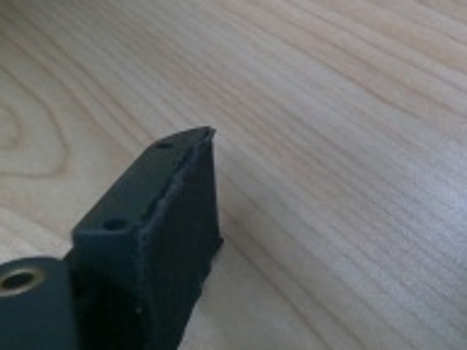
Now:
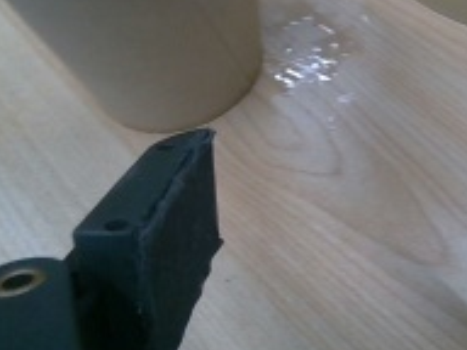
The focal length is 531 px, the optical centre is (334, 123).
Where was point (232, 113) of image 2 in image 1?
out of view
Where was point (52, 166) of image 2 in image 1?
out of view
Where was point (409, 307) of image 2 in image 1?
hidden
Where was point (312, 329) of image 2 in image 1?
out of view
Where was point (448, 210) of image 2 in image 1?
hidden
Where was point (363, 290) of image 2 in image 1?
hidden
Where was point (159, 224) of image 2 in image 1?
on the gripper
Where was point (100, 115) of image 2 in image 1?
out of view
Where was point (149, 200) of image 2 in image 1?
on the gripper
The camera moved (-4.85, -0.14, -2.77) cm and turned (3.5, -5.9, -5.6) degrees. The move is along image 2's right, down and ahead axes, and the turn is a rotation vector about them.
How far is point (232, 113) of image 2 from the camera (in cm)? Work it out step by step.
Same point in image 1: out of view, so can't triangulate
Estimated depth ≈ 15.7 cm
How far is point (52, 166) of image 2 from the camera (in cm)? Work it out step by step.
Same point in image 1: out of view, so can't triangulate
Estimated depth ≈ 14.9 cm
